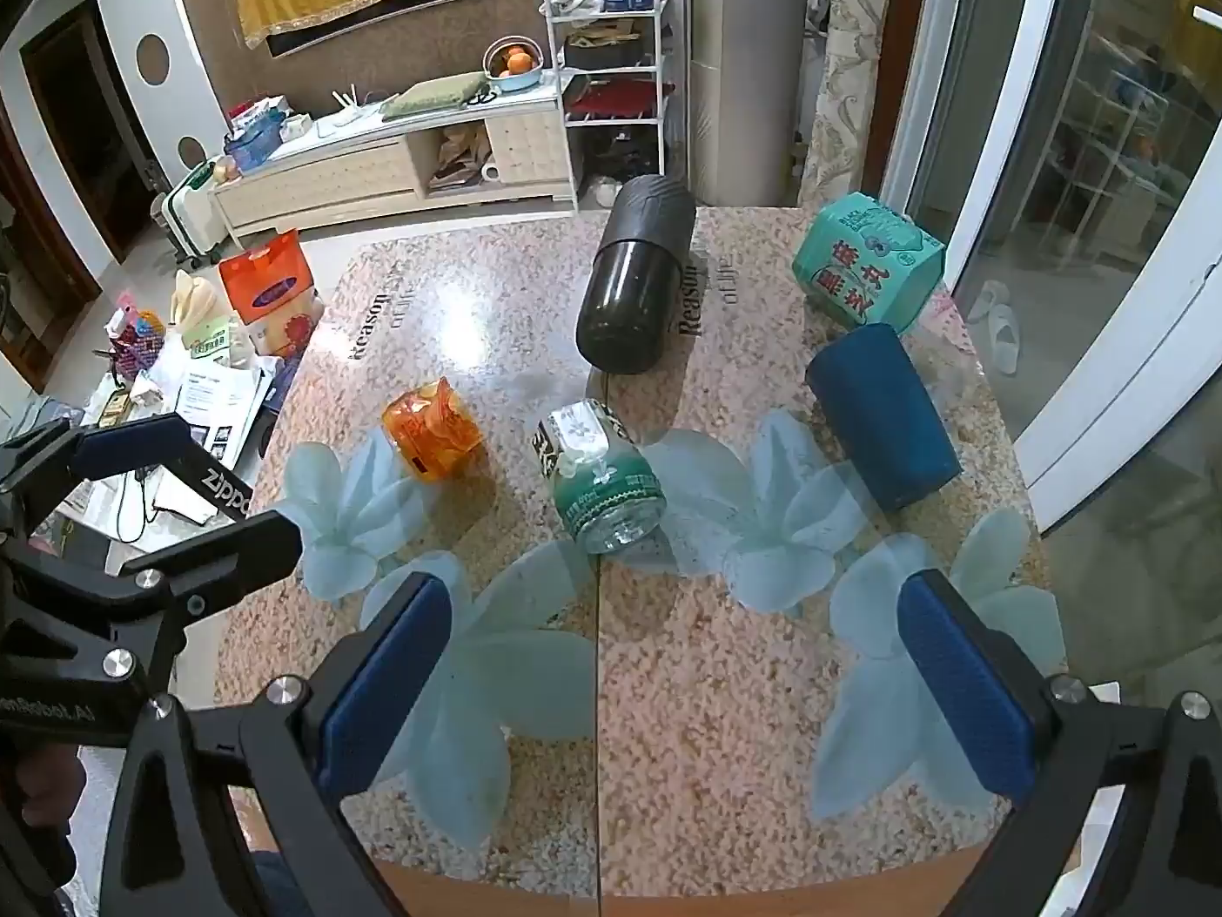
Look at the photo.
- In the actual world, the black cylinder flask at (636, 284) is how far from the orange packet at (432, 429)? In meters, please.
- I get 0.179 m.
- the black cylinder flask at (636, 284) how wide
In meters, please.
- Roughly 0.071 m.
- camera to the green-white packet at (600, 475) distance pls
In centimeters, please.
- It's 30.1 cm away.
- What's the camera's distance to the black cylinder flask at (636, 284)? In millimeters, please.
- 385 mm.
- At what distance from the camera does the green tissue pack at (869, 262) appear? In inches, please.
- The camera is 14.5 in from the green tissue pack at (869, 262).
